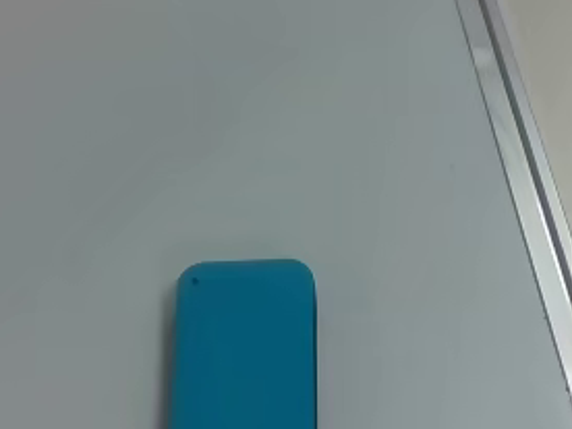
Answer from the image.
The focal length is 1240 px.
Guess how far the point at (15,160) is from the lens.
A: 52.5 centimeters B: 24.6 centimeters
A
Guess how far the eraser at (243,409) is from the lens.
A: 43.9 centimeters B: 86.6 centimeters
A
Guess how far the point at (274,351) is from the lens.
A: 69.4 centimeters B: 45.4 centimeters
B
Guess how far the point at (75,359) is from the lens.
A: 9.9 centimeters B: 21.4 centimeters C: 46.1 centimeters D: 99.5 centimeters
C
Guess how far the point at (450,369) is from the lens.
A: 45.6 centimeters B: 25.6 centimeters C: 81.0 centimeters D: 14.4 centimeters
A
Guess how far the point at (471,139) is from the lens.
A: 52.8 centimeters B: 208.3 centimeters C: 104.9 centimeters D: 26.6 centimeters
A
